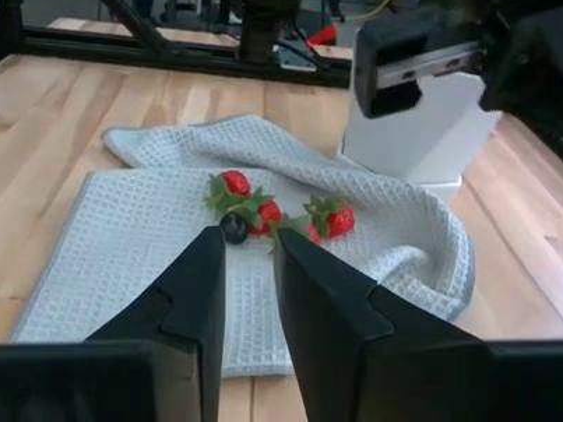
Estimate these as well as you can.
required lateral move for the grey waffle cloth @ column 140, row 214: left
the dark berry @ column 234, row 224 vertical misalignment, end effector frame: down 0.11 m
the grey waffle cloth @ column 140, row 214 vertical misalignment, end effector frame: down 0.11 m
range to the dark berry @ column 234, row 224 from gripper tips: 0.25 m
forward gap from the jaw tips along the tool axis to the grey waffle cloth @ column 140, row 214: 0.25 m
